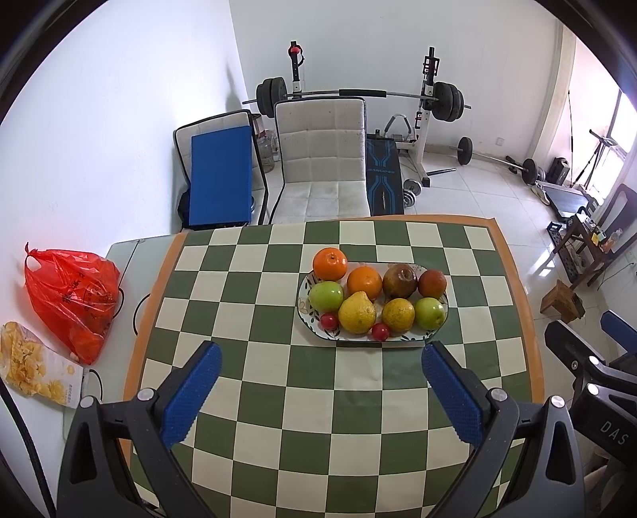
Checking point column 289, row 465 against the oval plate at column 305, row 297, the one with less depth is point column 289, row 465.
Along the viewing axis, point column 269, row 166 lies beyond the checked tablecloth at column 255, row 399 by 1.667 m.
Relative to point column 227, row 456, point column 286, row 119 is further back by 0.612 m.
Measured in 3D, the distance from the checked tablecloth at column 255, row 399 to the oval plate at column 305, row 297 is 0.205 m.
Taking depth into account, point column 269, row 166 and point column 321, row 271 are 1.919 m apart.
